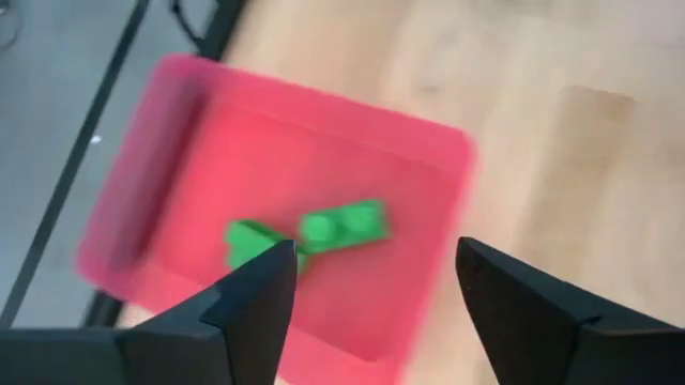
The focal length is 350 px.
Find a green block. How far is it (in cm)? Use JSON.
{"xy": [344, 226], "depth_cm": 26.0}
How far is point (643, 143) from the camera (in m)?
0.251
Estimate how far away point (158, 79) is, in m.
0.276
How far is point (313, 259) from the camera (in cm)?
29.1
